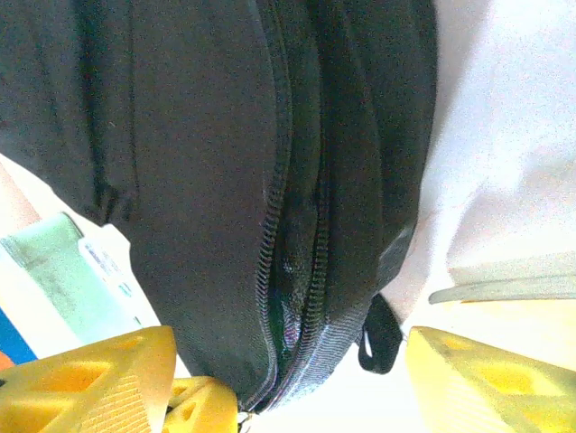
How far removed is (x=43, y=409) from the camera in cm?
5.9

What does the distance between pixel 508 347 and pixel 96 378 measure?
15.8 cm

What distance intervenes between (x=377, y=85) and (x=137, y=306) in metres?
0.491

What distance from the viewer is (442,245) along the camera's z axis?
149 millimetres

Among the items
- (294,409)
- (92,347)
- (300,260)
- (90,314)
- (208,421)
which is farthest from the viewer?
(90,314)

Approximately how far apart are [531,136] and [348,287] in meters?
0.075

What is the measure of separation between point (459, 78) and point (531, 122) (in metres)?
0.026

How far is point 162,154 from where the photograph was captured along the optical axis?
0.207 metres

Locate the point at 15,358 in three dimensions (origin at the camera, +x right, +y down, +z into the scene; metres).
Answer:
(-0.484, 0.252, 0.623)

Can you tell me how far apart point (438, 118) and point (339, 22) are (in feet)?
0.168

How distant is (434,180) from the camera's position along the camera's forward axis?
0.452ft

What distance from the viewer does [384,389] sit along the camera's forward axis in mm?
224

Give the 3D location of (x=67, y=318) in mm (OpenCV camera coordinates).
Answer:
(-308, 142, 489)

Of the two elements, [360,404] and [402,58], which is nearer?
[402,58]

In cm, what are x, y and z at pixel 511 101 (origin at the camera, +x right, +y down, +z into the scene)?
(6.9, -3.6, 11.0)

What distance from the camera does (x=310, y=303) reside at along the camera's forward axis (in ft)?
0.336

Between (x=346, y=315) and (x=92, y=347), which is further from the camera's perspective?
(x=346, y=315)

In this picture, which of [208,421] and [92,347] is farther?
[208,421]

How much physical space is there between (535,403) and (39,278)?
56.8 centimetres

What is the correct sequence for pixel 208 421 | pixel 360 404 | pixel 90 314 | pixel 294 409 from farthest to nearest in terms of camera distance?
pixel 90 314 > pixel 294 409 > pixel 360 404 > pixel 208 421

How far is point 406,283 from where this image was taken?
0.562 ft

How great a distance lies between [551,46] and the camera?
0.321 feet

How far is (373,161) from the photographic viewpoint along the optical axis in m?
0.100
